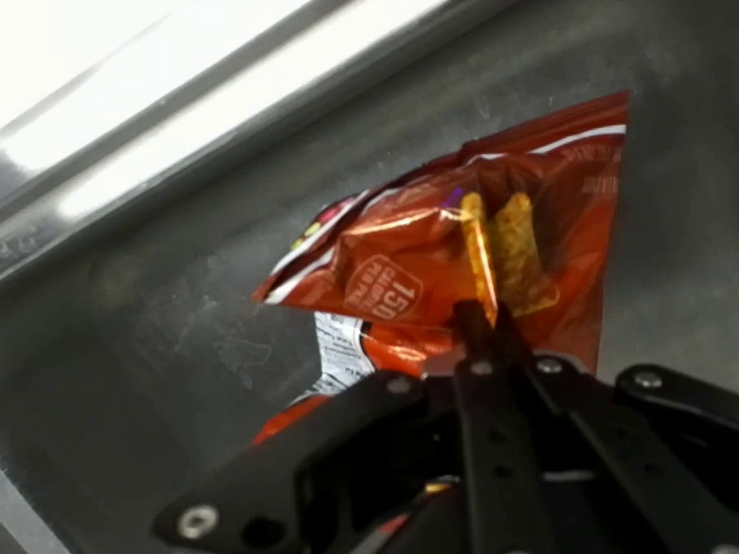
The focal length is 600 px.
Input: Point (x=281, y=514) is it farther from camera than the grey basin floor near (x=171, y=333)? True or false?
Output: false
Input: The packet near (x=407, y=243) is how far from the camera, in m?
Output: 0.159 m
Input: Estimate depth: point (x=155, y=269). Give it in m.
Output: 0.355 m
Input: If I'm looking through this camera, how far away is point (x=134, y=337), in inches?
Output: 14.4 in
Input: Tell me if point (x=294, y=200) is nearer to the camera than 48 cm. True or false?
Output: true
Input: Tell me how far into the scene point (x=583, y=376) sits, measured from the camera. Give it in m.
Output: 0.121 m
